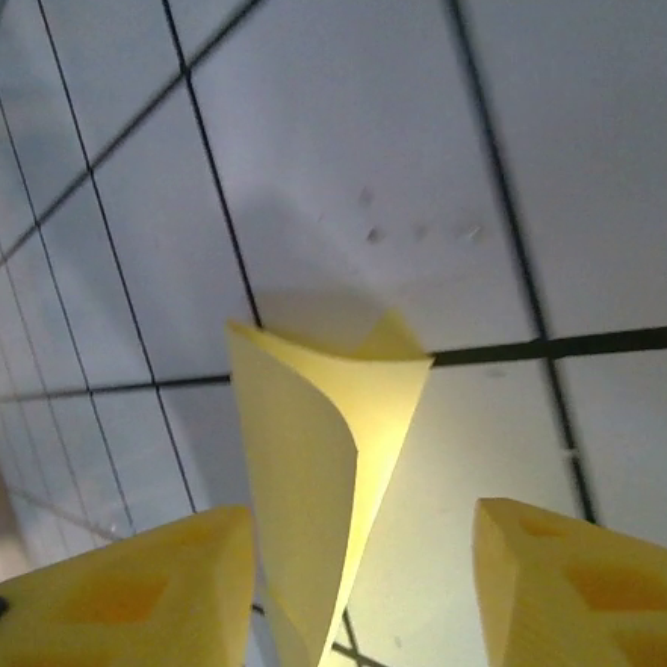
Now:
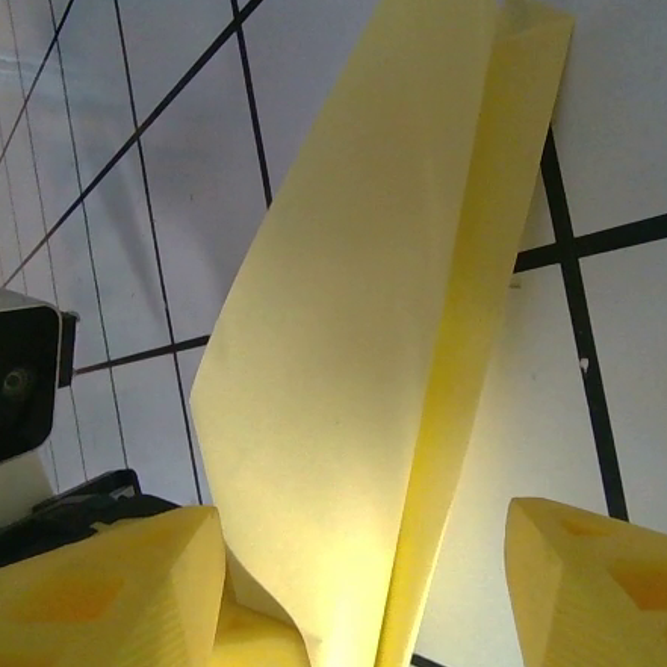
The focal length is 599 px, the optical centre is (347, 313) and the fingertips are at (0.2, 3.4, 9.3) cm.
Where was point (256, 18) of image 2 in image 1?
[205, 73]
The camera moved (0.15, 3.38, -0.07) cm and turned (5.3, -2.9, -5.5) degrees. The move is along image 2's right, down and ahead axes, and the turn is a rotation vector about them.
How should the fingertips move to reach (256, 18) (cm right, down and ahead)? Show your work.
Match in image 1: (205, 73)
Lens distortion: small
Corrected for the turn = (205, 73) rotated by (-5.3, 2.9, 5.5) degrees = (261, 127)
Disparity in y = 127 − 18 = 109 px
Pixels from centre = 127 − 313 = -186 px
Depth = (focal length × move down − pixels from centre × move ahead) ÷ disparity = (599 × 3.38 − (-186) × (-0.07)) ÷ 109 = (2024.62 − 13.02) ÷ 109 = 2011.6 ÷ 109 = 18.5 cm
Right of the camera = (x − centre x) × depth ÷ focal length = (256 − 347) × 18.5 ÷ 599 = -2.8 cm
Down from the camera = (y − centre y) × depth ÷ focal length = (18 − 313) × 18.5 ÷ 599 = -9.1 cm
Offset = (right, down, depth) − fingertips = (-2.8, -9.1, 18.5) − (0.2, 3.4, 9.3) = (-3.0, -12.5, 9.2) cm
Between the fingers? no
